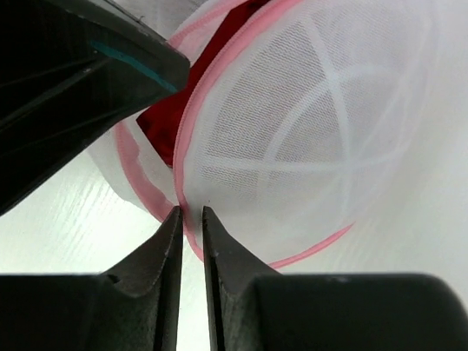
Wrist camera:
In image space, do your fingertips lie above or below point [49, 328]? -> above
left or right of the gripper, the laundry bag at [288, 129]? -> right
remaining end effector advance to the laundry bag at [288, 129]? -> 0.8 in
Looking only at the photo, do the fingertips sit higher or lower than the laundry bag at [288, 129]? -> lower
